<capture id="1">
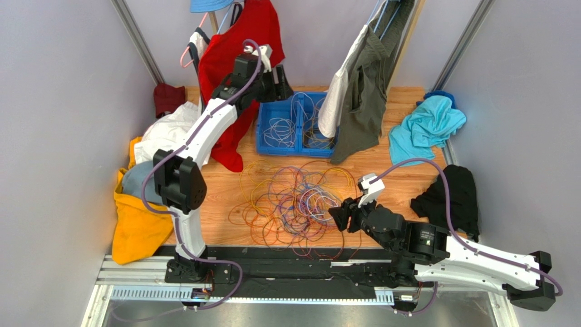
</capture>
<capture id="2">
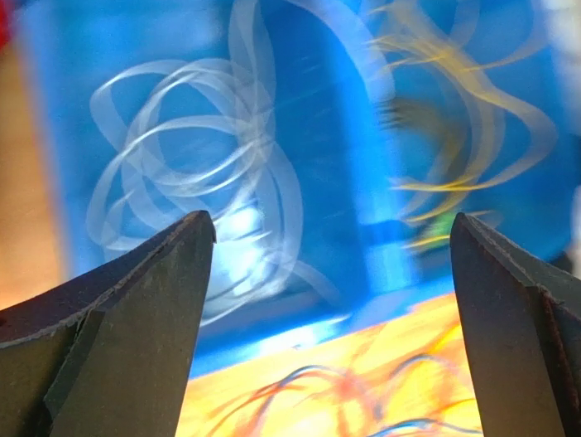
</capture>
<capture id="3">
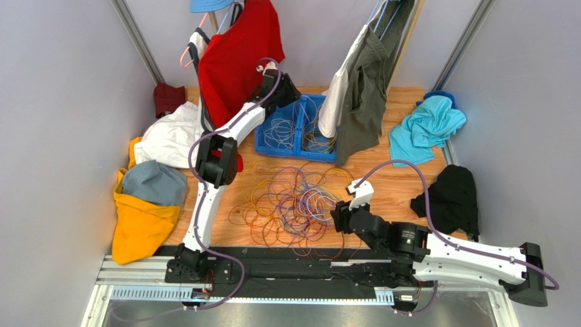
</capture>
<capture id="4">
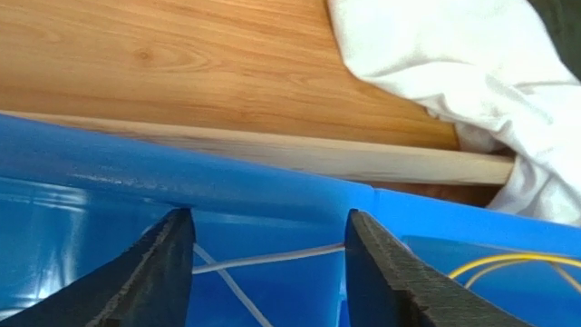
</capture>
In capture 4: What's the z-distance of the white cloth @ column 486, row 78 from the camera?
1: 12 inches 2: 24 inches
1
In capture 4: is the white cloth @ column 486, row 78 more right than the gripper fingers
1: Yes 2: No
1
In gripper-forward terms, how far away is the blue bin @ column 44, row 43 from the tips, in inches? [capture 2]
4 inches
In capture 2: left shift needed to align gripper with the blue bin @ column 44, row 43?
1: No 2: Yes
2
